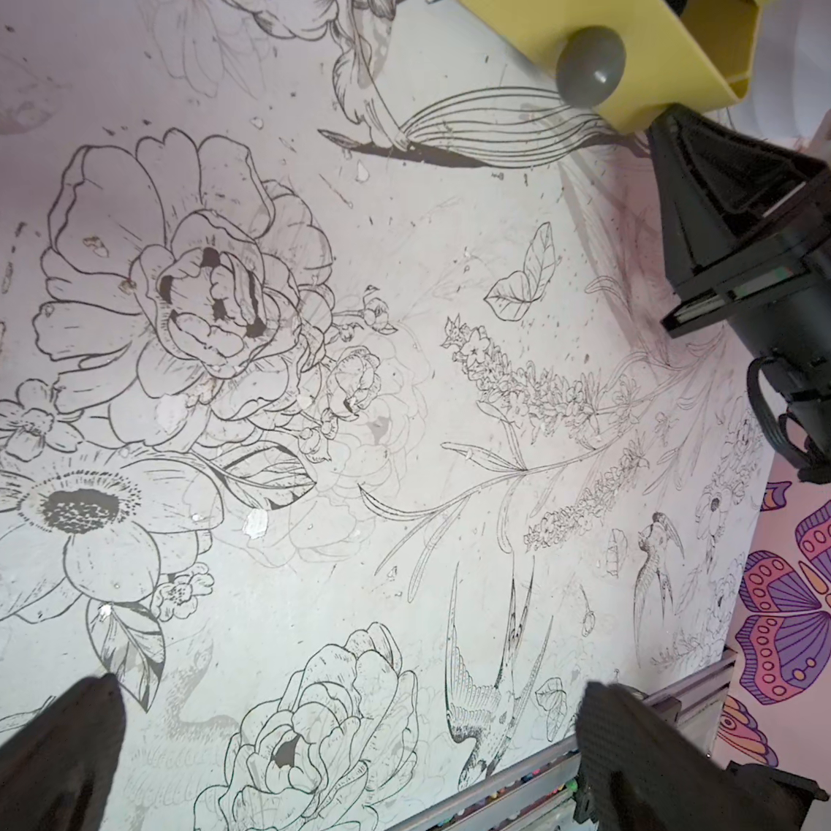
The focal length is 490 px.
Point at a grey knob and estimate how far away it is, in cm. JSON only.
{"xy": [593, 52], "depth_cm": 21.8}
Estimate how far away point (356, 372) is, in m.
0.222
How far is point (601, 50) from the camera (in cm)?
21.7
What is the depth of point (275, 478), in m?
0.208
